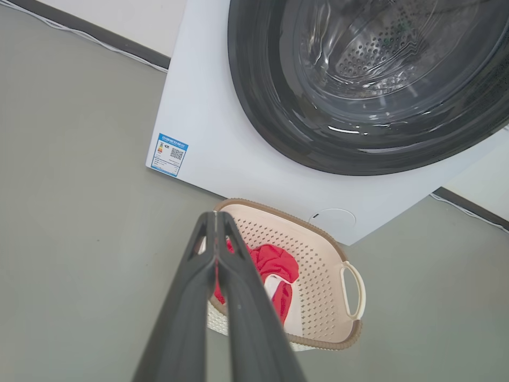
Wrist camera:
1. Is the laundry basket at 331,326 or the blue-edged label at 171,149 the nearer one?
the laundry basket
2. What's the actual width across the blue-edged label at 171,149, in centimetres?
7.7 centimetres
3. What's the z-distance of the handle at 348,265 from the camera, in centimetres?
54.6 centimetres
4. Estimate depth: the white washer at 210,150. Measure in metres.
0.641 metres
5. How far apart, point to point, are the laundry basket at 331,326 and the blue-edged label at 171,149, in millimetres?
528 millimetres
